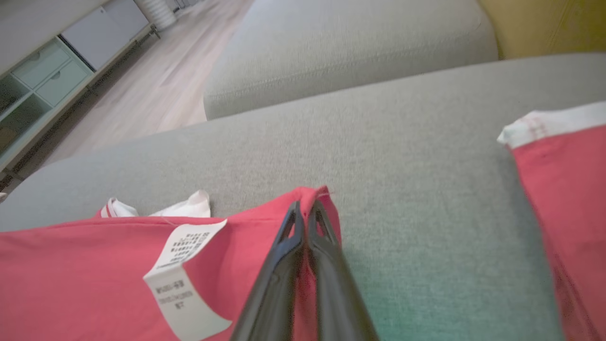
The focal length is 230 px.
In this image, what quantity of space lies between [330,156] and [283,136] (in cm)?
6.5

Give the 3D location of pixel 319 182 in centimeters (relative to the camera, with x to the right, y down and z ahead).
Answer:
(1.3, -0.5, 18.8)

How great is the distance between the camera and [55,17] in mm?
1772

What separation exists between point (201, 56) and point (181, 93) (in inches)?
18.00

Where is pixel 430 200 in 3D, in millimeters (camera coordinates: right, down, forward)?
(85, 7, 154)

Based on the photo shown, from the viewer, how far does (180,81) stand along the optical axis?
1490 mm

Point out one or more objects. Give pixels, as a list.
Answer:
- red cloth [94, 274]
- label [184, 280]

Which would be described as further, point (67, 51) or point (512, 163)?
point (67, 51)

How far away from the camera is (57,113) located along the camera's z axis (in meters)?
1.57

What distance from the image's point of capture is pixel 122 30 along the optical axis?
6.579 ft

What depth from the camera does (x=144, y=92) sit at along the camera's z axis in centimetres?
159.7

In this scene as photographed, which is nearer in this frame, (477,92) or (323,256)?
(323,256)

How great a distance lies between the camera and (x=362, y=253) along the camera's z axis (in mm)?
147

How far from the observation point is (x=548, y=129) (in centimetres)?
12.1

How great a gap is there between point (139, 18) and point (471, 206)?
10.252 ft

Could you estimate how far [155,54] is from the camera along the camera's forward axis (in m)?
2.06

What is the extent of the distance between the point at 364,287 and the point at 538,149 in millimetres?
121

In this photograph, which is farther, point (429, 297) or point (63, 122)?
point (63, 122)
